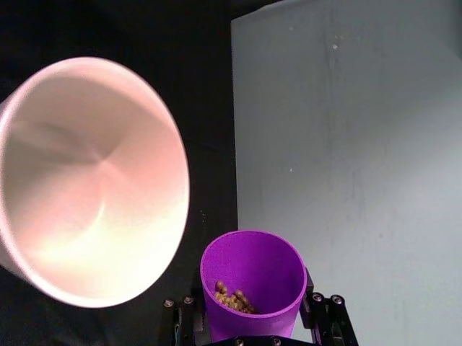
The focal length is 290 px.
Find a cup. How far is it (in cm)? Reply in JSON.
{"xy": [95, 179], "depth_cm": 22.0}
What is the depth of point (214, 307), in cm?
12.6
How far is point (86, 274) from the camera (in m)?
0.17
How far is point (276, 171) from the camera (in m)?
0.79
